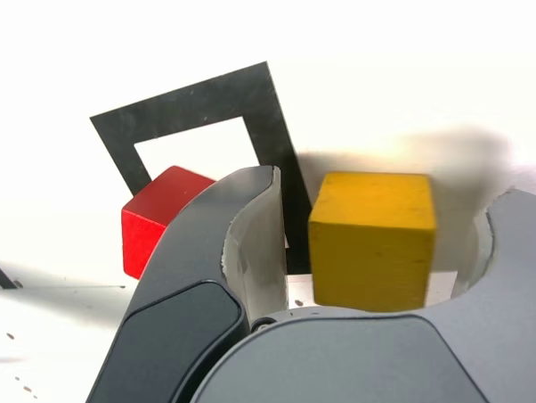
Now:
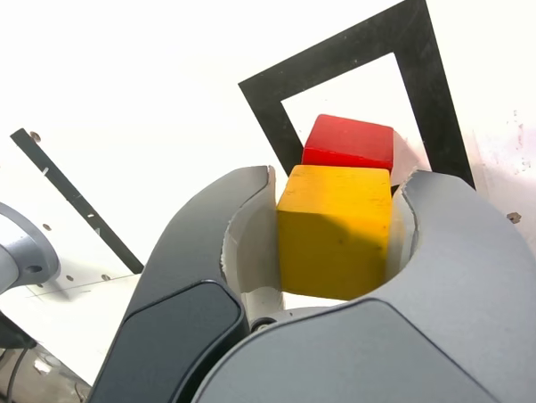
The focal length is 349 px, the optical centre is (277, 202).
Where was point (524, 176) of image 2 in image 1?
hidden
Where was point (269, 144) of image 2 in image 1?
[126, 186]
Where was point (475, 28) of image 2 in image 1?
[319, 108]
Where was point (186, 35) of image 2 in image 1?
[30, 56]
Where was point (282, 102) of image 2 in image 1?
[135, 145]
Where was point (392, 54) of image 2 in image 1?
[240, 118]
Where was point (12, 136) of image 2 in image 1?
out of view
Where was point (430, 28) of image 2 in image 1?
[275, 100]
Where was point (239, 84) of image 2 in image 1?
[91, 118]
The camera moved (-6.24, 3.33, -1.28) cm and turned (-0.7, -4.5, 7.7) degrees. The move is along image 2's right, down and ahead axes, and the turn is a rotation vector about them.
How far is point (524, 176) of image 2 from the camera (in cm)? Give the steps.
Match in image 1: hidden, so can't triangulate
Depth by eye ~ 17.6 cm
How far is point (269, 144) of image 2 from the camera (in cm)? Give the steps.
Match in image 1: (126, 186)
Lens distortion: small
Corrected for the turn = (126, 186) rotated by (0.7, 4.5, -7.7) degrees = (156, 200)
Parallax in x = 156 - 269 = -113 px
Pixels from centre = 156 - 277 = -121 px
Depth = (focal length * move right - pixels from centre * move ahead) / parallax = (349 * (-6.24) - (-121) * (-1.28)) / (-113) = (-2177.76 - 154.88) / (-113) = -2332.64 / (-113) = 20.6 cm
